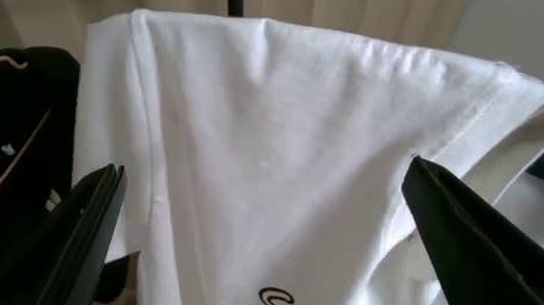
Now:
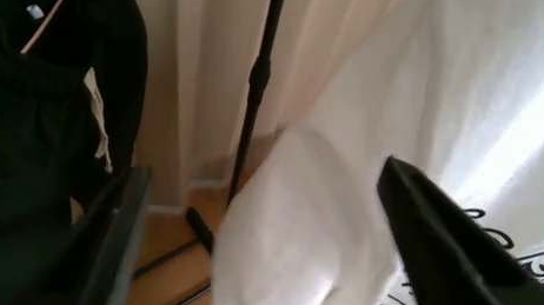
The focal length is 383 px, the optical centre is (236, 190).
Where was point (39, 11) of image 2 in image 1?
[11, 149]
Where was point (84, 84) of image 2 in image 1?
[44, 210]
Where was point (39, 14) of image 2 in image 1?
[11, 151]
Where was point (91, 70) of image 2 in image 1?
[52, 196]
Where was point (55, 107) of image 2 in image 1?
[12, 238]
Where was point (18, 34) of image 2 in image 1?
out of view
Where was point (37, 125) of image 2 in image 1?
out of view
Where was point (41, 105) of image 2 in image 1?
out of view
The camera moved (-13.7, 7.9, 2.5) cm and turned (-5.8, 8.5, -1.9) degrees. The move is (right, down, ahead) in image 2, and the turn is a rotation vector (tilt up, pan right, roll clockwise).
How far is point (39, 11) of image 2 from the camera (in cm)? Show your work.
Match in image 1: (11, 149)
Lens distortion: small
Corrected for the turn = (11, 149) rotated by (5.8, -8.5, 1.9) degrees = (-76, 93)
Parallax in x = -76 − 39 = -115 px
Pixels from centre = -76 − 236 = -312 px
Depth = (focal length × move right − pixels from centre × move ahead) ÷ parallax = (383 × (-13.7) − (-312) × 2.5) ÷ (-115) = (-5247.1 − (-780)) ÷ (-115) = -4467.1 ÷ (-115) = 38.8 cm
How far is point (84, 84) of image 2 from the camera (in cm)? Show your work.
Match in image 1: (44, 210)
Lens distortion: small
Corrected for the turn = (44, 210) rotated by (5.8, -8.5, 1.9) degrees = (-34, 163)
Parallax in x = -34 − 84 = -118 px
Pixels from centre = -34 − 236 = -270 px
Depth = (focal length × move right − pixels from centre × move ahead) ÷ parallax = (383 × (-13.7) − (-270) × 2.5) ÷ (-118) = (-5247.1 − (-675)) ÷ (-118) = -4572.1 ÷ (-118) = 38.7 cm
